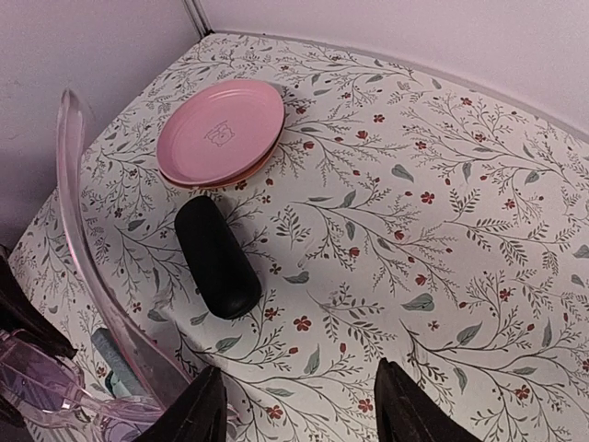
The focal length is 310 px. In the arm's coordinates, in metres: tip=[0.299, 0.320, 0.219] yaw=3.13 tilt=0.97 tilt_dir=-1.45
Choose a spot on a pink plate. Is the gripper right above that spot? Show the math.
Pink plate: at (224, 129)
Where the gripper would land: (344, 379)
Error right in the image ≈ -0.143 m
Error up in the image ≈ 0.333 m
Image right, in the arm's axes = (cos(yaw), sin(yaw)) = (cos(3.13), sin(3.13)) = (-1.000, 0.012)
Image up, in the arm's axes = (-sin(yaw), cos(yaw)) = (-0.012, -1.000)
Move = error right * image right + error up * image up = -0.143 * (-1.000, 0.012) + 0.333 * (-0.012, -1.000) = (0.139, -0.335) m
Target = tip + move = (0.299, 0.320) + (0.139, -0.335) = (0.438, -0.015) m
Length of the move = sqrt(0.139^2 + (-0.335)^2) = 0.363 m
Lined up (within 0.02 m)? 0.363 >= 0.02, so no
